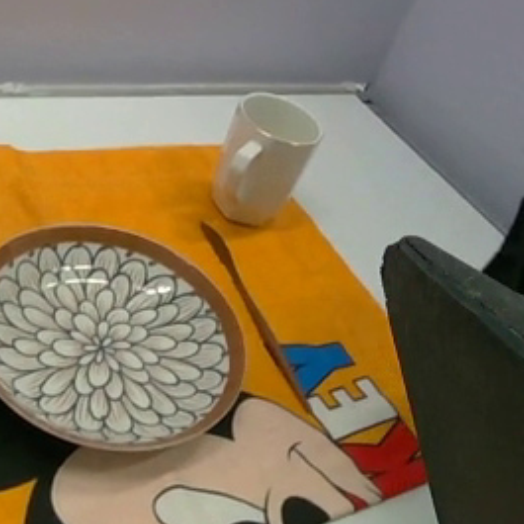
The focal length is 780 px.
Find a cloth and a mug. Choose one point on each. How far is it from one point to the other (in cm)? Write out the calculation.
Cloth: pixel (157, 467), depth ~ 50.8 cm
Mug: pixel (265, 157), depth ~ 69.8 cm
Offset in the image plane ~ 22.3 cm
Depth offset = 69.8 - 50.8 = 19.0 cm
Distance = sqrt(offset in the image plane**2 + depth offset**2) = sqrt(22.3**2 + 19.0**2) = 29.3 cm
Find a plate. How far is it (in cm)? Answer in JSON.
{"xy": [103, 335], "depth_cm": 57.6}
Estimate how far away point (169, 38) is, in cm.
90.7
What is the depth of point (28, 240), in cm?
59.7
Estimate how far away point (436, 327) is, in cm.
11.9
